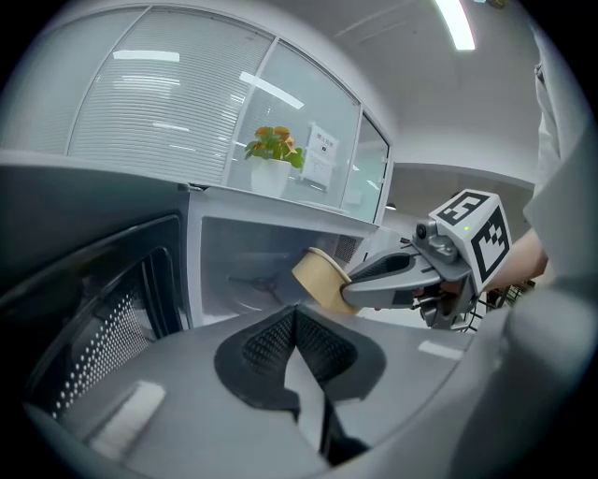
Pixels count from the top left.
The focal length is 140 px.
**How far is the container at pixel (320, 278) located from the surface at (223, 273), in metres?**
0.285 m

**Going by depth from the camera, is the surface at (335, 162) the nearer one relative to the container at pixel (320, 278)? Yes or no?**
no

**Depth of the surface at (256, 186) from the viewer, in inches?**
9.3 in

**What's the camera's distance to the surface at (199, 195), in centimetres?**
11.7 cm

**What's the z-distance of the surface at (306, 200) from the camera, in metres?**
1.161 m

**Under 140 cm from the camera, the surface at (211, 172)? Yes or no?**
yes

